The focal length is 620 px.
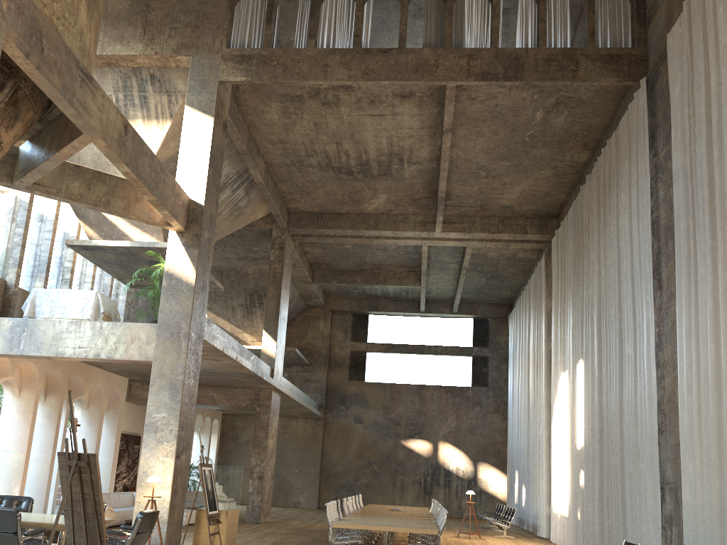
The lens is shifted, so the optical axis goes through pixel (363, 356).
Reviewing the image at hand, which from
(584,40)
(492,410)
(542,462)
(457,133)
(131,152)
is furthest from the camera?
(492,410)

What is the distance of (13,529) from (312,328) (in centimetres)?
2130

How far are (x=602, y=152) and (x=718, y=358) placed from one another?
23.1 feet

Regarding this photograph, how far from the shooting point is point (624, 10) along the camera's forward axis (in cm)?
1197

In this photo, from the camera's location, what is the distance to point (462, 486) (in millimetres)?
26454

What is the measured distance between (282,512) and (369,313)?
9.76m

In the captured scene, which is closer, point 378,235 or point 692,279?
point 692,279

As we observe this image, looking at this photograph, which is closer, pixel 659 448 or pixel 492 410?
pixel 659 448

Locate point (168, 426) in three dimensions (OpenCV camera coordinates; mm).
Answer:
(-3366, 1197, 10775)

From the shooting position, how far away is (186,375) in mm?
10999

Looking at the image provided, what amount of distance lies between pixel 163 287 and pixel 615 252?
8535 millimetres

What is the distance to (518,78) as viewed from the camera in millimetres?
11500

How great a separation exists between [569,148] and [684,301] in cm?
721

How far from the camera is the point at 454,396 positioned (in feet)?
89.3

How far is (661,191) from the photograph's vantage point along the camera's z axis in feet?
34.2

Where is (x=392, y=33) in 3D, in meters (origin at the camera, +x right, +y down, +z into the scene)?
(0.82, -9.00, 17.37)

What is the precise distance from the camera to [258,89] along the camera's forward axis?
13.1 metres

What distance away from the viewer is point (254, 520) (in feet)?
57.5

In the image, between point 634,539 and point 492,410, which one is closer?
point 634,539

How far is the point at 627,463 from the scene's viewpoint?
10887 millimetres

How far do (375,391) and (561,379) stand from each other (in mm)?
12277

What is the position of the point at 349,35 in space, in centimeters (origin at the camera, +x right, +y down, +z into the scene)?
(-27, -637, 1234)

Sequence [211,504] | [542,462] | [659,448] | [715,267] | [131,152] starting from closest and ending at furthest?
1. [715,267]
2. [131,152]
3. [659,448]
4. [211,504]
5. [542,462]
